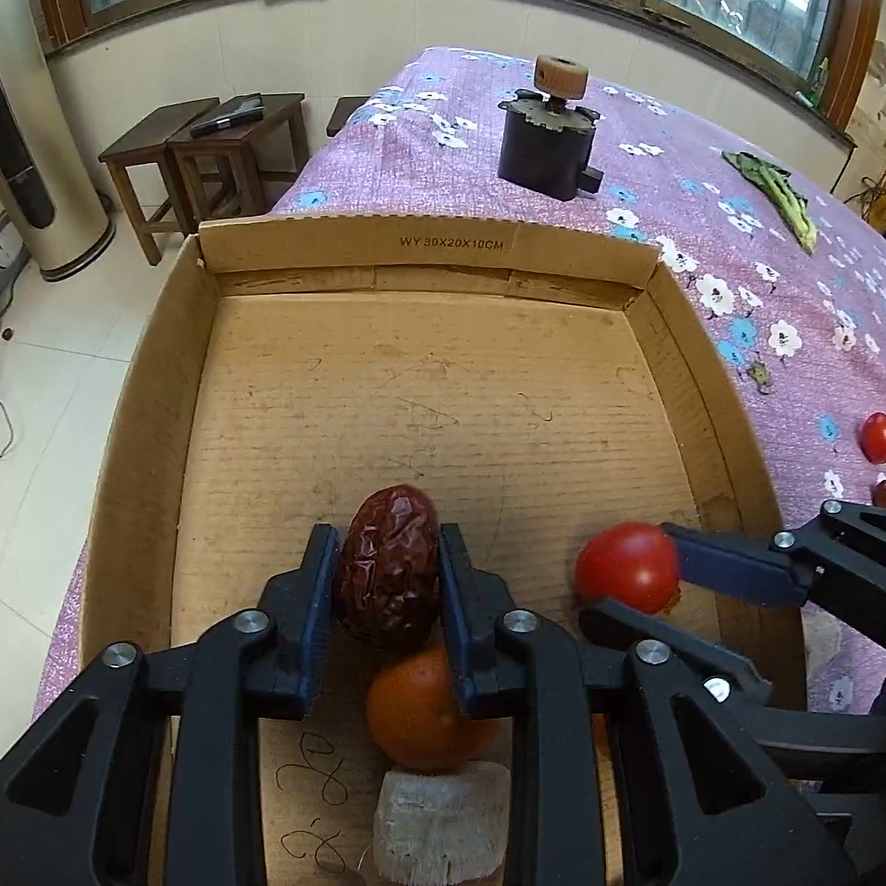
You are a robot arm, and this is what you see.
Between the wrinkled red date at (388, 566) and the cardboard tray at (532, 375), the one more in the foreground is the wrinkled red date.
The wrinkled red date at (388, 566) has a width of 2.4 centimeters.
